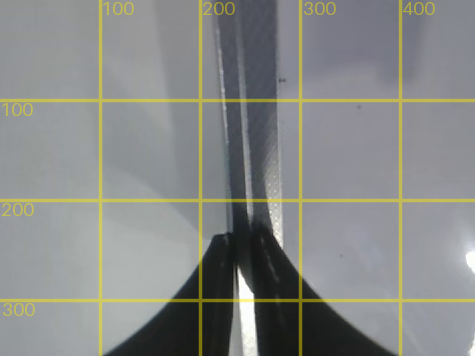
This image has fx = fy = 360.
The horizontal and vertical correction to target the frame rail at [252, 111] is 0.003 metres to the right and 0.046 metres up.
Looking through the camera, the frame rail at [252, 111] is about 0.122 metres away.
